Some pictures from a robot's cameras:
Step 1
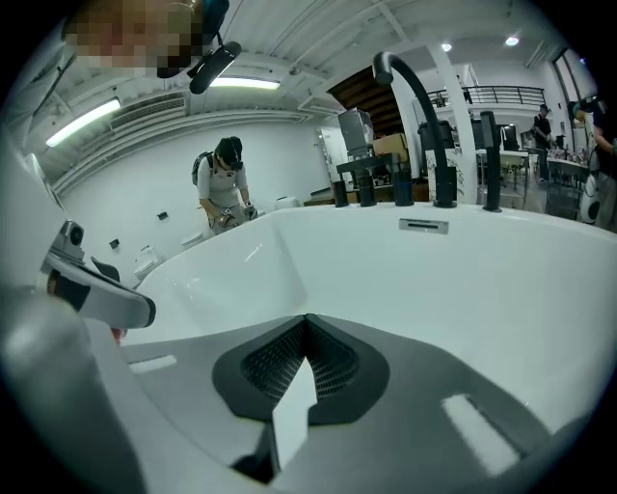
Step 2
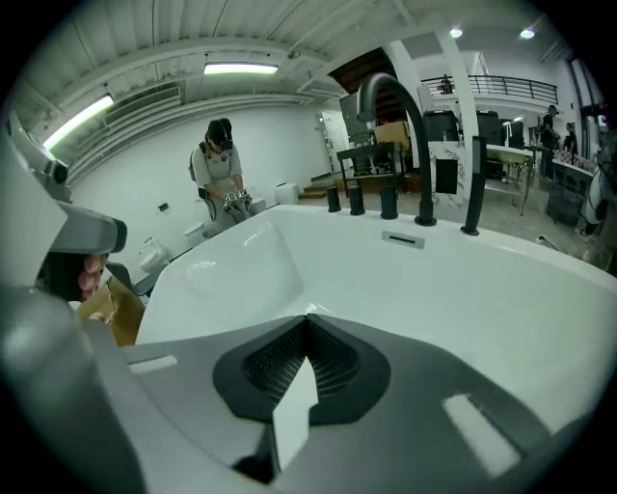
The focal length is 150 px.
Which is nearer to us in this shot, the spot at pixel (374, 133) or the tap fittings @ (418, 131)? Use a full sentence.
Comparing how far the spot at pixel (374, 133) and the tap fittings @ (418, 131) are from the camera, the nearer is the tap fittings @ (418, 131).
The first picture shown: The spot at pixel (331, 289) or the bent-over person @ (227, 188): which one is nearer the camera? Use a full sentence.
Of the spot at pixel (331, 289) and the bent-over person @ (227, 188), the shallower in depth is the spot at pixel (331, 289).
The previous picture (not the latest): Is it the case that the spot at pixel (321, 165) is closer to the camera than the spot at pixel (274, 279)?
no
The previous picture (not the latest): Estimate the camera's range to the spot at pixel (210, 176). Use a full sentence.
The range from the camera to the spot at pixel (210, 176) is 108.3 centimetres.
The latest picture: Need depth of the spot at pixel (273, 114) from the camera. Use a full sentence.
The camera is separated from the spot at pixel (273, 114) by 287.1 centimetres.
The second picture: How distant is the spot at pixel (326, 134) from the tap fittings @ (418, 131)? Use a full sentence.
In the real scene, the tap fittings @ (418, 131) and the spot at pixel (326, 134) are separated by 503.0 centimetres, point to point.
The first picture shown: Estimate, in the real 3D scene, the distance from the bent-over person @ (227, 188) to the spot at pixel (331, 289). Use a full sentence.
The distance from the bent-over person @ (227, 188) to the spot at pixel (331, 289) is 133.8 centimetres.
